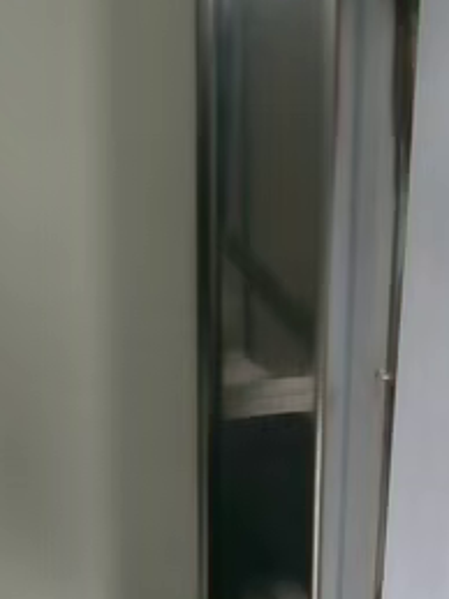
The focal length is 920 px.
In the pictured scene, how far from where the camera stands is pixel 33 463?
0.113 m

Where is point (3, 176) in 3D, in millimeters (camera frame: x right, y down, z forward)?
(-25, -14, 104)

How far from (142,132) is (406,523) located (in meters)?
0.059

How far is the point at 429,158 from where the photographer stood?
10.4 cm

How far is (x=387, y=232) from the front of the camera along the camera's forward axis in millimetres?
106

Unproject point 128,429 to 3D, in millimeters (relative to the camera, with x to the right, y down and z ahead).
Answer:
(-12, 16, 112)

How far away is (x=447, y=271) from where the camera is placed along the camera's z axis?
108 millimetres

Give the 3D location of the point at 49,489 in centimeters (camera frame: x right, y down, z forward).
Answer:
(-2.1, 2.3, 11.4)

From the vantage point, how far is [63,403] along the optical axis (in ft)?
0.364

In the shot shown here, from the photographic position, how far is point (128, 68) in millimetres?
102

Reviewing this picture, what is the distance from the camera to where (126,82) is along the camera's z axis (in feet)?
0.335

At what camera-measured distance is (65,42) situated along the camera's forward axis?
0.331ft

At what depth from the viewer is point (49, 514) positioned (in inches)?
4.51

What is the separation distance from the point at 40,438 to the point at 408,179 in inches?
2.11
